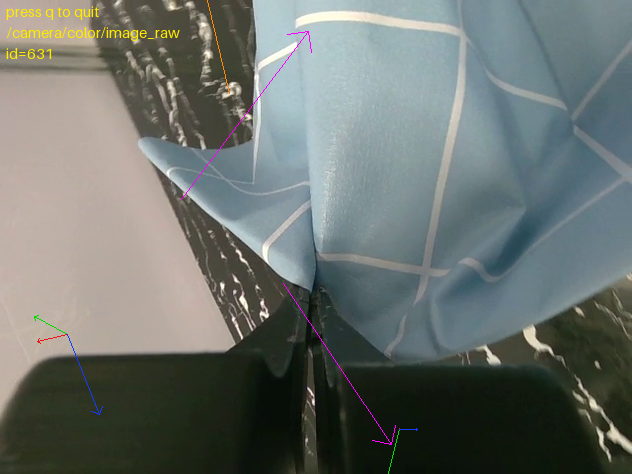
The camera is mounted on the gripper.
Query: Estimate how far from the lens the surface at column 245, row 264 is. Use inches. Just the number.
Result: 17.3
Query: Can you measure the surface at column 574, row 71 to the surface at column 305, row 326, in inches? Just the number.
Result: 6.2
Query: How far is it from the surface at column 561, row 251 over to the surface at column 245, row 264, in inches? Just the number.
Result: 13.2
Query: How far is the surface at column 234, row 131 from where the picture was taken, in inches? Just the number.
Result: 15.2
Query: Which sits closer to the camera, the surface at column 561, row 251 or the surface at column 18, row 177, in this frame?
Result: surface at column 561, row 251
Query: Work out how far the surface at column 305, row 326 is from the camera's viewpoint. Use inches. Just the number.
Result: 3.8
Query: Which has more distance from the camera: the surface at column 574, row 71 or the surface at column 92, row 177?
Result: surface at column 92, row 177
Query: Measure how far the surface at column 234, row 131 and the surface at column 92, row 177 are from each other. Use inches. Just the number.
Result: 12.2
